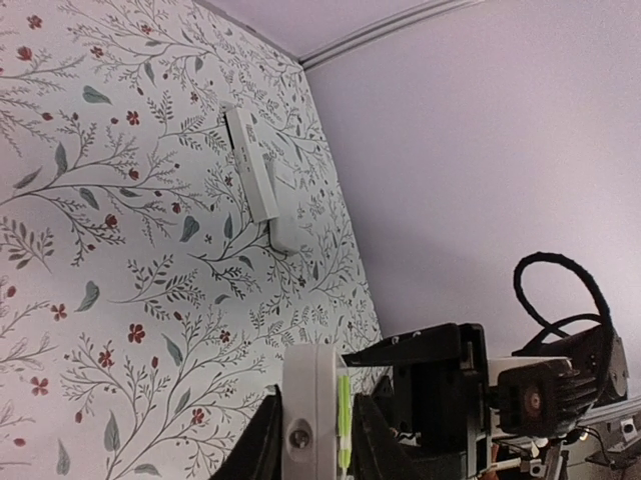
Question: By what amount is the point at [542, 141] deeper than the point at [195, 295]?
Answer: 28.3 cm

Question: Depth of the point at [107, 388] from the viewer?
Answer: 20.3 cm

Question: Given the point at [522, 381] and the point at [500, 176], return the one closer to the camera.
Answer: the point at [522, 381]

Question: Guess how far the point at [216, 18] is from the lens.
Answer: 45.5 cm

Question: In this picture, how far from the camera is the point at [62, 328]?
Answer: 18.6 cm

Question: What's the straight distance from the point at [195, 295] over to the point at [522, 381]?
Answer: 27.7 cm

